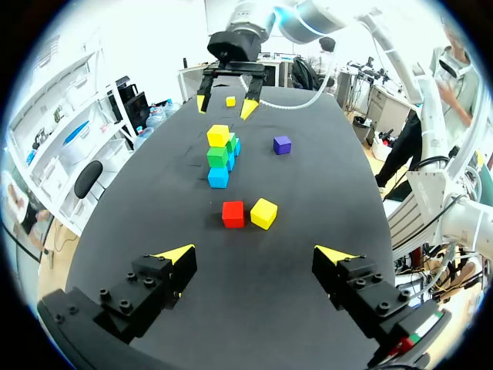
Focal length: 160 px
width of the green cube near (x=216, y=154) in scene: 3.6 cm
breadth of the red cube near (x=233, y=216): 3.2 cm
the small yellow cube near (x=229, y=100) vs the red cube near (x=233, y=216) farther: The small yellow cube
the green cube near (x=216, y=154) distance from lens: 27.5 cm
